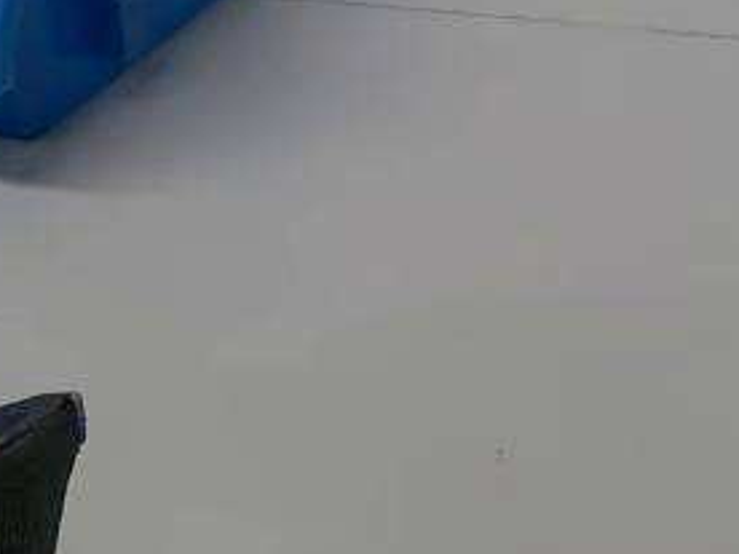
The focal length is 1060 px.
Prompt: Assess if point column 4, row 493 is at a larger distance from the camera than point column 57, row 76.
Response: no

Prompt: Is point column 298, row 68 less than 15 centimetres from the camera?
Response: no

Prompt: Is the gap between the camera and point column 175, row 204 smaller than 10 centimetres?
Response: no

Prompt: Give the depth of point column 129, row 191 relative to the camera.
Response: 24.0 centimetres

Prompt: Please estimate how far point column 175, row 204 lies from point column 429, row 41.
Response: 11.2 centimetres

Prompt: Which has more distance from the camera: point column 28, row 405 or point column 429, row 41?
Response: point column 429, row 41

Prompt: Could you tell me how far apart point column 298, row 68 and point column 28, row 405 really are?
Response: 21.7 centimetres

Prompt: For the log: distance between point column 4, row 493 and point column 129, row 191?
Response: 16.7 centimetres

